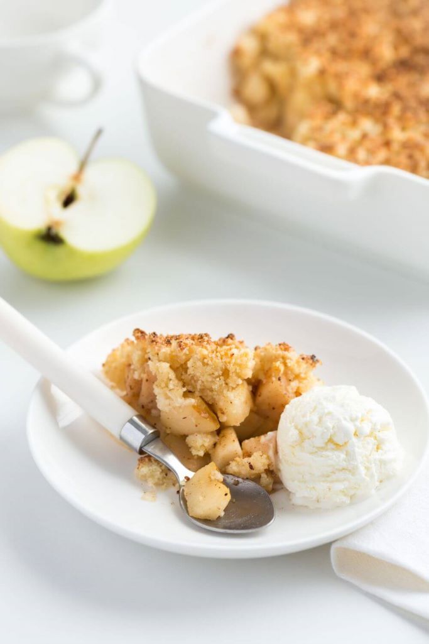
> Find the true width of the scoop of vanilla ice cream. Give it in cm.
5
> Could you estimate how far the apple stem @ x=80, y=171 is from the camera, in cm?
73
